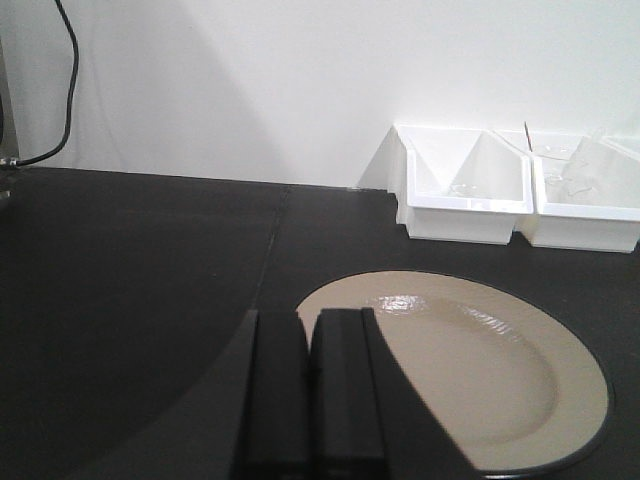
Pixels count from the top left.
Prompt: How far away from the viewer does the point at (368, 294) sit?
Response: It's about 43.8cm away.

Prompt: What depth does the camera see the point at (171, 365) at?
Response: Somewhere near 40.3cm.

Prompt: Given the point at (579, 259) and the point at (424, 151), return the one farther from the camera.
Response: It would be the point at (424, 151).

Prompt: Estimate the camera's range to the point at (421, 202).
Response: The camera is 61.8cm from the point at (421, 202).

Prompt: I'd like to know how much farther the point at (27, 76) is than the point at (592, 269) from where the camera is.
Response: Looks like 21.6cm.

